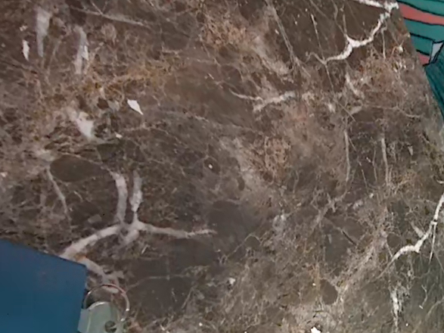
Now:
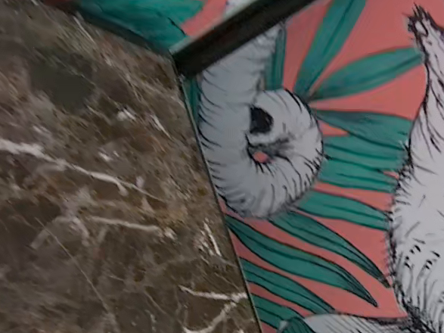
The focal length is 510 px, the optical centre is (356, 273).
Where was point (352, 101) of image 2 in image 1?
out of view
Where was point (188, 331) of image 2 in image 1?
[350, 40]
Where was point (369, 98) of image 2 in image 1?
out of view
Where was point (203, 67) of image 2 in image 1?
out of view
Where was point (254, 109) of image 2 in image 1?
out of view
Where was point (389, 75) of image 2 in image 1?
out of view
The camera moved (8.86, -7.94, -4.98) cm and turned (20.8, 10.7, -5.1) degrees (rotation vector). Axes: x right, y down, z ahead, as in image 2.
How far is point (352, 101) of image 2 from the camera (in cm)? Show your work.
Match in image 1: out of view, so can't triangulate
Depth ≈ 65.3 cm
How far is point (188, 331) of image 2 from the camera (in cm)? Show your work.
Match in image 1: (350, 40)
Lens distortion: small, but non-square pixels can throw off triangulation
Depth ≈ 51.7 cm
